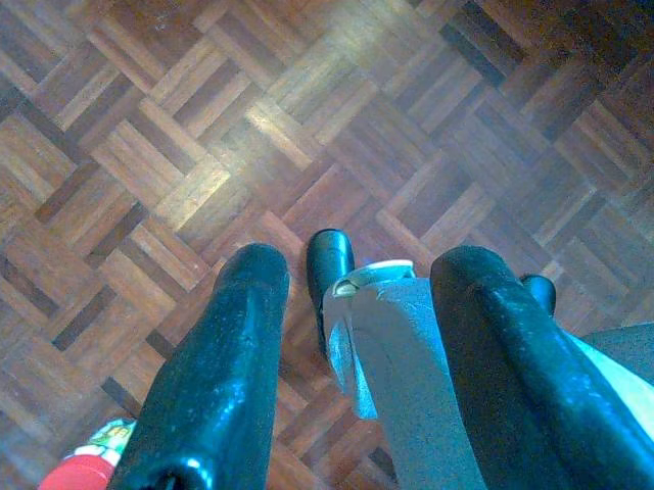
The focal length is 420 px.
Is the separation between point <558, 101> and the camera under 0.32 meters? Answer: no
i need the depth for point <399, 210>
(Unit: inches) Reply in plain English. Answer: From where the picture was taken, point <399, 210> is about 25.5 inches away.
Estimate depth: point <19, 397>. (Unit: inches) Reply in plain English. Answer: Point <19, 397> is at a depth of 25.2 inches.
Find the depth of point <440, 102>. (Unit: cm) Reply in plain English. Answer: Point <440, 102> is at a depth of 64.5 centimeters.
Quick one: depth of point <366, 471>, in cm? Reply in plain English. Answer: The estimated depth of point <366, 471> from the camera is 66.0 centimeters.
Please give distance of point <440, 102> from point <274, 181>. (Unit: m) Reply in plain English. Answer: The estimated distance from point <274, 181> to point <440, 102> is 0.290 meters.
